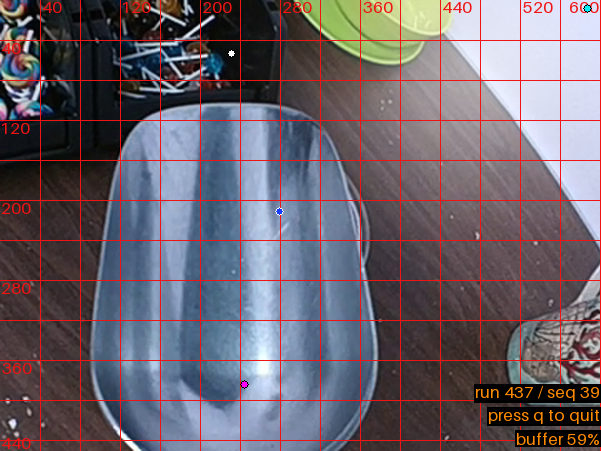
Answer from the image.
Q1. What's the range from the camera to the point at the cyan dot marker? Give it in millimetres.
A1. That's 433 mm.

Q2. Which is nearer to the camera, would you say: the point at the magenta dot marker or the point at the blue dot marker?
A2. The point at the magenta dot marker is the nearer one.

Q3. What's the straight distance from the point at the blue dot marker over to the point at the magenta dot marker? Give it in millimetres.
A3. 44 mm or so.

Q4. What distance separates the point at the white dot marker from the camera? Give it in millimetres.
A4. 354 mm, roughly.

